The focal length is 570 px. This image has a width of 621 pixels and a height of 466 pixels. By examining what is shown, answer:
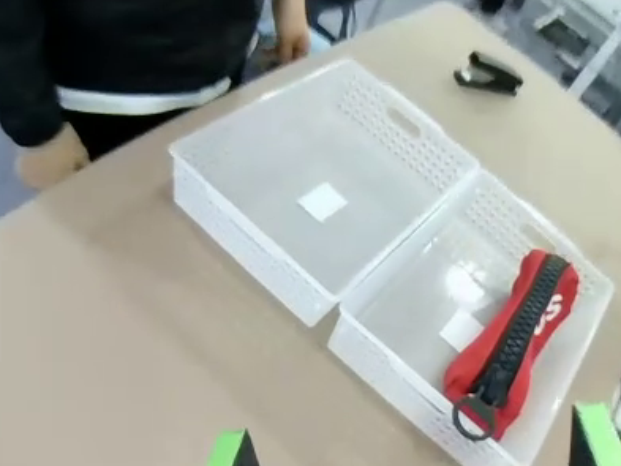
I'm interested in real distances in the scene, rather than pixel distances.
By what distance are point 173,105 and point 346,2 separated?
1293 mm

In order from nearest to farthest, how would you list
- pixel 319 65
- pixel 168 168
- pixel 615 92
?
pixel 168 168
pixel 319 65
pixel 615 92

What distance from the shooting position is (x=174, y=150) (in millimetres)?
521

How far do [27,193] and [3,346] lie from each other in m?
1.308

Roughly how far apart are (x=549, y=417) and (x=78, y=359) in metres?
0.418

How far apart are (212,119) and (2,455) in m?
0.432

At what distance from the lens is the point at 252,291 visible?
544mm

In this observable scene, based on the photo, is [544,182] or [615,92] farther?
[615,92]

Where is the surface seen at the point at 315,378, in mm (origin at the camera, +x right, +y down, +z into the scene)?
(3, 132, 509)

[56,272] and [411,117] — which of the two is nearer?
[56,272]

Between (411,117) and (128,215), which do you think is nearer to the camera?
(128,215)

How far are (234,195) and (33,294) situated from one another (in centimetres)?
23.2

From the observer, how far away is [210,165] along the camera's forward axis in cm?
58.5

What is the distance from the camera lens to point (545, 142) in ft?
2.817

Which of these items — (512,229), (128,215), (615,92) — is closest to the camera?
(128,215)

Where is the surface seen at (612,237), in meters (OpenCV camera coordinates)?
(0.448, 0.002, 0.773)

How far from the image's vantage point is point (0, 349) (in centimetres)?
43.5

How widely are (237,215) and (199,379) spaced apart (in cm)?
14.6

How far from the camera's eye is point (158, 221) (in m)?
0.559

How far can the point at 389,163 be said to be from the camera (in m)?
0.705

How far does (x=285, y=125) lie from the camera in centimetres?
66.2

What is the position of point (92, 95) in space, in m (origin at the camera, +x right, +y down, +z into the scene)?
(-0.277, -0.175, 0.680)

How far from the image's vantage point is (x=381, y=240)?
0.625 metres
